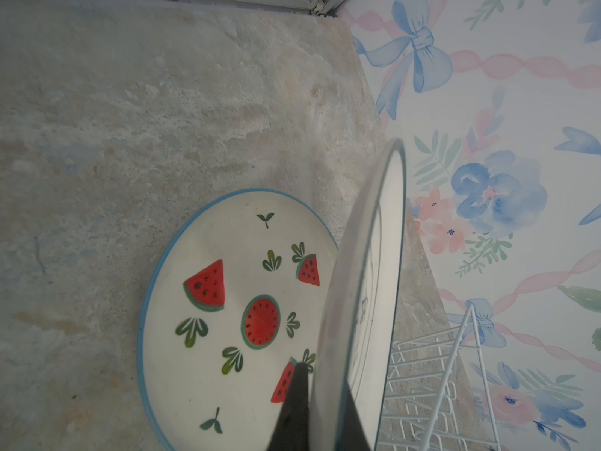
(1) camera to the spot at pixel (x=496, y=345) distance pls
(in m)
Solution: approx. 0.572 m
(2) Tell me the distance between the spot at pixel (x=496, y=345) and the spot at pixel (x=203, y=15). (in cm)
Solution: approx. 79.1 cm
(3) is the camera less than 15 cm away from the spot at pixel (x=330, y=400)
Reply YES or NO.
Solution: YES
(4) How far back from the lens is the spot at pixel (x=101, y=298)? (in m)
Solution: approx. 0.154 m
